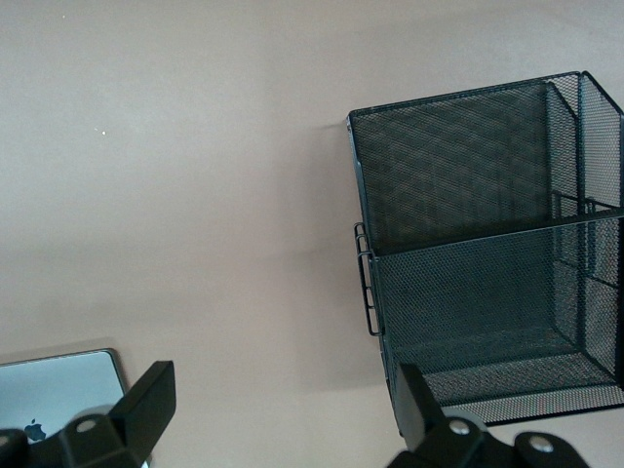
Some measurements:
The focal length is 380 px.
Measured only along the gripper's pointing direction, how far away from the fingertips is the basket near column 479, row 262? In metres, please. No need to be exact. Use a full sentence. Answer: Looking down the gripper's axis, the fingertips are behind the basket near column 479, row 262 by 0.33 m.
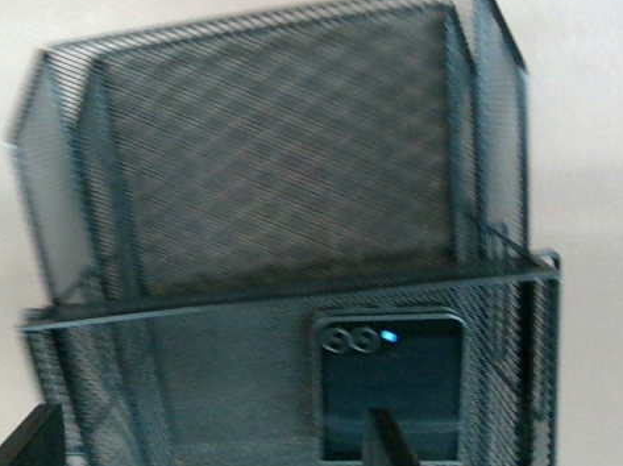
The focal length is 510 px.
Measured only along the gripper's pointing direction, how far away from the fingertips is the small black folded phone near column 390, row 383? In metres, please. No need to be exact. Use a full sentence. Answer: Looking down the gripper's axis, the fingertips are behind the small black folded phone near column 390, row 383 by 0.08 m.
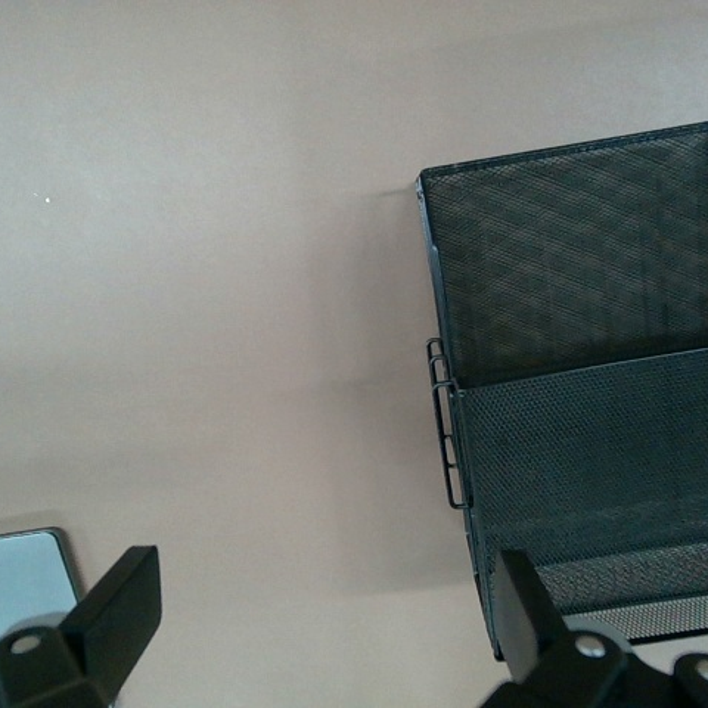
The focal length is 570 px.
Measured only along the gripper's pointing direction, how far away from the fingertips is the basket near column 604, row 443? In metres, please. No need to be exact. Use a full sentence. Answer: Looking down the gripper's axis, the fingertips are behind the basket near column 604, row 443 by 0.34 m.
